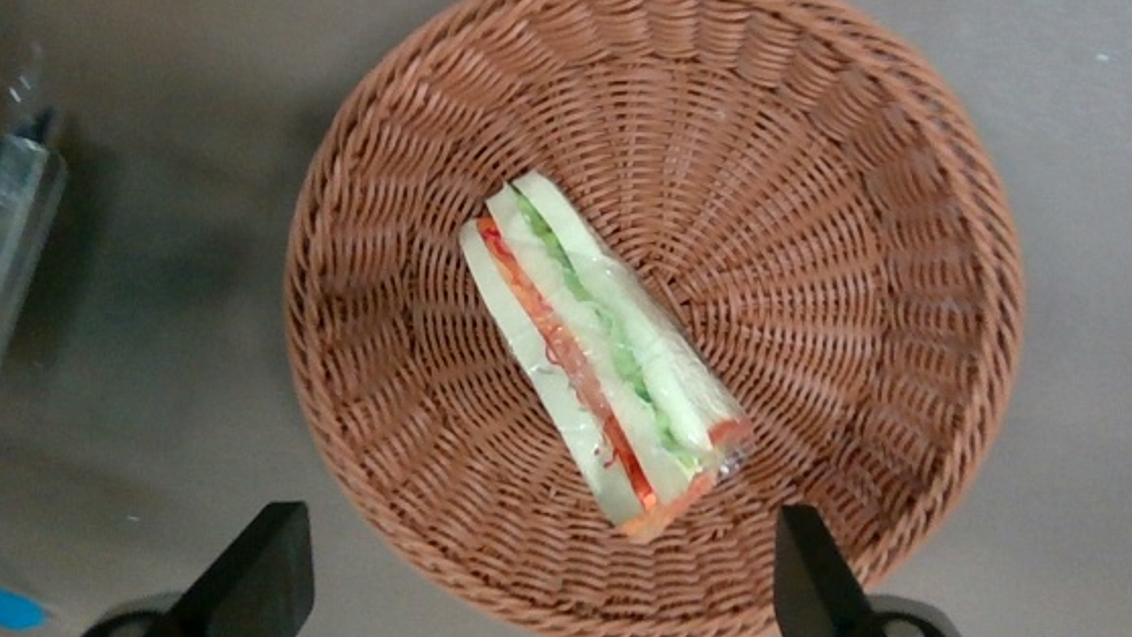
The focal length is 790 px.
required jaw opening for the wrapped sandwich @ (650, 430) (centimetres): 5.2
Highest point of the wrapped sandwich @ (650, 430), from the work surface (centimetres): 12.8
